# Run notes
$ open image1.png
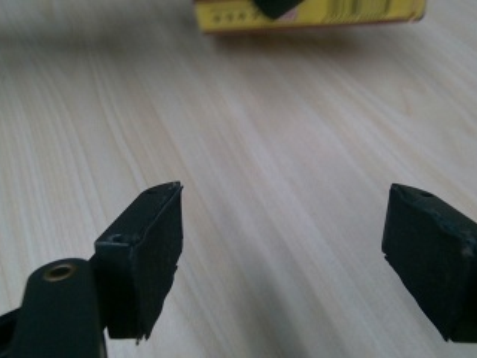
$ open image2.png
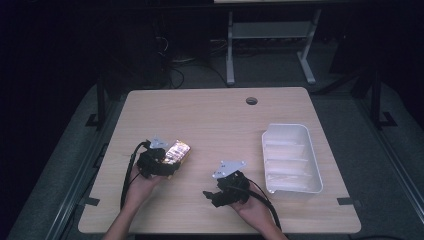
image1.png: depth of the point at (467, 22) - 22.9 cm
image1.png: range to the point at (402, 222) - 8.6 cm
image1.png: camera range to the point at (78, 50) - 22.6 cm
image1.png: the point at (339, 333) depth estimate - 12.9 cm
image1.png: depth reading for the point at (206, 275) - 14.4 cm
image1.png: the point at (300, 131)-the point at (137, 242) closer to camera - the point at (137, 242)
